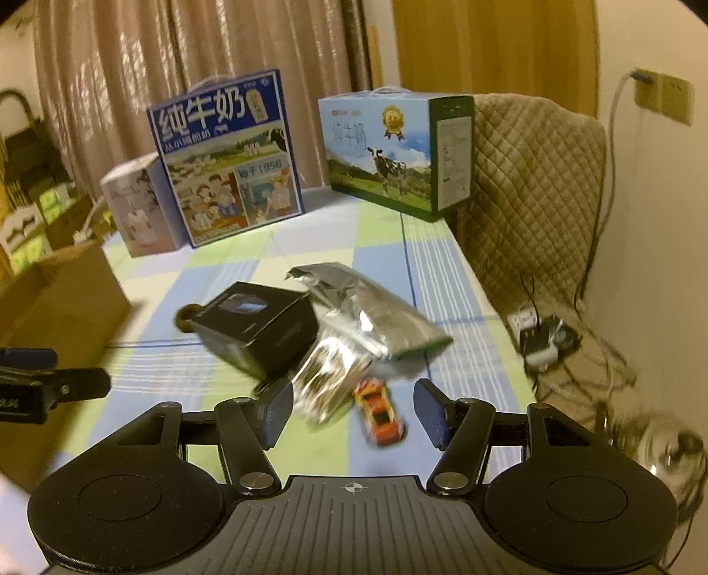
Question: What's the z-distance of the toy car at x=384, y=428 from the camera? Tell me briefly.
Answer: That's 9.6 inches.

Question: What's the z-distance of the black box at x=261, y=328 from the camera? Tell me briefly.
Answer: That's 10.8 inches.

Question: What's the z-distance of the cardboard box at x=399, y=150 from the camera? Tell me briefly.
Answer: That's 19.1 inches.

